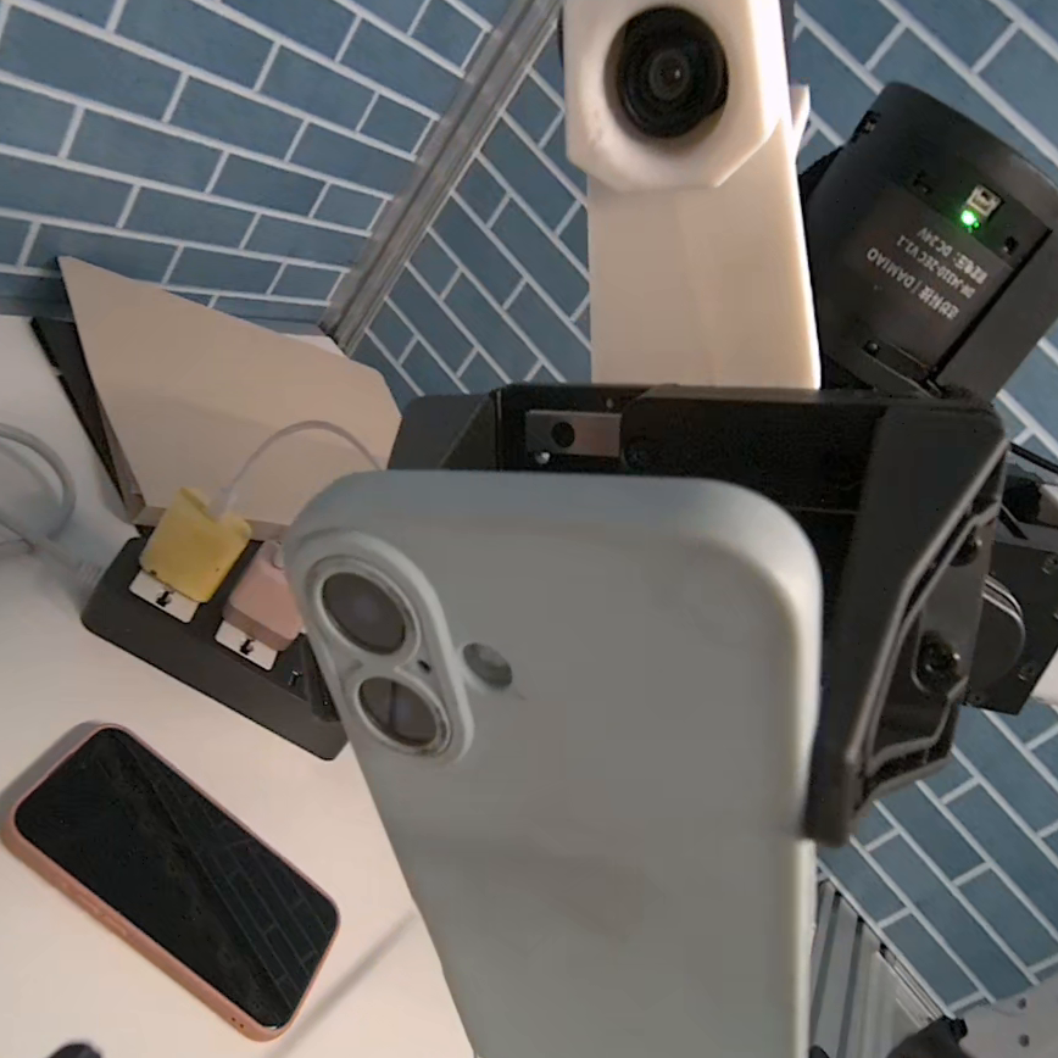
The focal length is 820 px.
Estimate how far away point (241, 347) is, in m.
0.667
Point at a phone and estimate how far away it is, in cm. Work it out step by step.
Pixel: (126, 836)
Opposite edges: (46, 773), (311, 982)
Size in the image = sqrt((311 - 46)^2 + (982 - 773)^2) = 337 px
True size ≈ 14.8 cm
Depth = focal length * true size / size in the image = 820 * 14.8 / 337 = 36.0 cm
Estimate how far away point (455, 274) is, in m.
0.812
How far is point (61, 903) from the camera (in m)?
0.340
